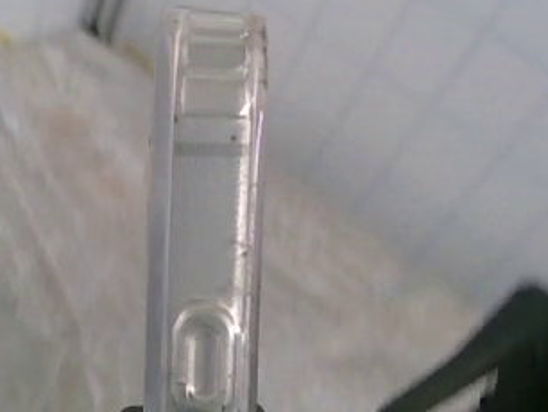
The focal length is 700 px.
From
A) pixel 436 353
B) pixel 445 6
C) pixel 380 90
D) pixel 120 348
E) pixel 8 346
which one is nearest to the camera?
pixel 8 346

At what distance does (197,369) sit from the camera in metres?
0.074

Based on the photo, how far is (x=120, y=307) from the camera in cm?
49.4

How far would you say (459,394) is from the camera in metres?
0.218

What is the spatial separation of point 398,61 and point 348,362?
0.299 meters

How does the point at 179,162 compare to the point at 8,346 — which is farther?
the point at 8,346

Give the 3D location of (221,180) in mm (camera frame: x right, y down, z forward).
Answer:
(-6, -3, 75)

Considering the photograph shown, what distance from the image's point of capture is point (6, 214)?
0.510 meters

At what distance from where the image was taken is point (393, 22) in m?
0.679

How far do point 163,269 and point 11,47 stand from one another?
66.9 centimetres

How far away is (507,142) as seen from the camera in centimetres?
67.8

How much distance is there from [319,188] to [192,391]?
2.342 feet

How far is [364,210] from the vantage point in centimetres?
77.0

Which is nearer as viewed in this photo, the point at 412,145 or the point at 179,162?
the point at 179,162

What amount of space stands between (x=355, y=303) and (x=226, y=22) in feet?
1.807

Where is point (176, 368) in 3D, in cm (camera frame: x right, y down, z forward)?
(-1.0, 1.7, 7.4)

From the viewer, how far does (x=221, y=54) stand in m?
0.076

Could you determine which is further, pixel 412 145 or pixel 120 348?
pixel 412 145

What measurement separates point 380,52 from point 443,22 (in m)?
0.064

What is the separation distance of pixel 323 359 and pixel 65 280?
0.204 m

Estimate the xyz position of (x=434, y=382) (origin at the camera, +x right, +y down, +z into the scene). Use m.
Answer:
(0.047, 0.052, 0.216)

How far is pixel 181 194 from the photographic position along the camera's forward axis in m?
0.074

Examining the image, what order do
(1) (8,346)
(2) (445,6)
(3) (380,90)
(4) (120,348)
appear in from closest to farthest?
(1) (8,346) → (4) (120,348) → (2) (445,6) → (3) (380,90)
